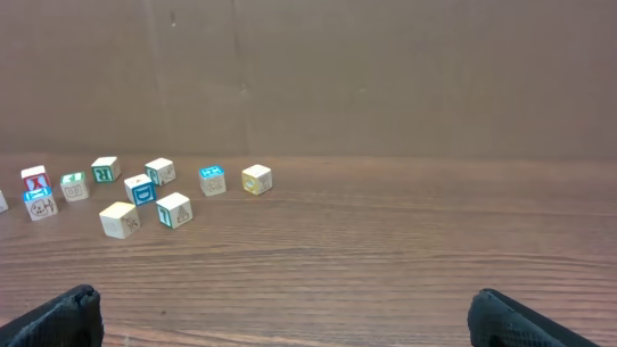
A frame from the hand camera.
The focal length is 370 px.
Q1. From where this photo was taken, how far away is the surface at (137, 212), in inches? Just the number.
A1. 19.1

Q2. From where this photo was taken, how far away is the surface at (192, 269), in inches? Just the number.
A2. 15.1

Q3. From where this photo was taken, how far away is the surface at (251, 197), in inches? Just the number.
A3. 20.4

Q4. From where this photo was taken, how far away is the surface at (395, 155), in inches? Just the number.
A4. 24.8

Q5. From where this photo was taken, how far away is the surface at (558, 224), in inches? Just the number.
A5. 17.5

Q6. From where this photo was taken, how far away is the surface at (610, 13), in inches? Just the number.
A6. 20.3

